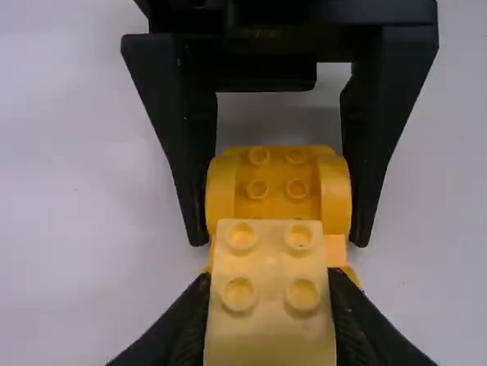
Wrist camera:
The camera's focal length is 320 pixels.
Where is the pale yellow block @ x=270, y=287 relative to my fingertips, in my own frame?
For the jaws to reach the pale yellow block @ x=270, y=287, they need to travel 0.0 centimetres to the left, 0.8 centimetres up and 0.7 centimetres back.
